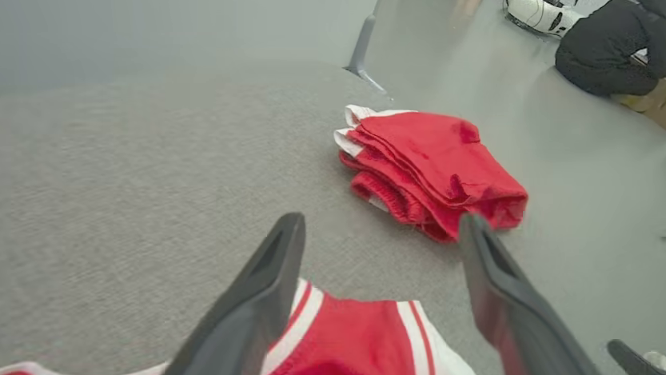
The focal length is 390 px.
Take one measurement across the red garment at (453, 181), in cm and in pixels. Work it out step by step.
True span ≈ 17.1 cm
Edge pixels: (350, 130), (522, 216)
Span in the image = √((522 − 350)² + (216 − 130)²) = 192 px
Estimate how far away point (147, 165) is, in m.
0.256
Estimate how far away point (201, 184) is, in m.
0.267
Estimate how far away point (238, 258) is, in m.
0.237
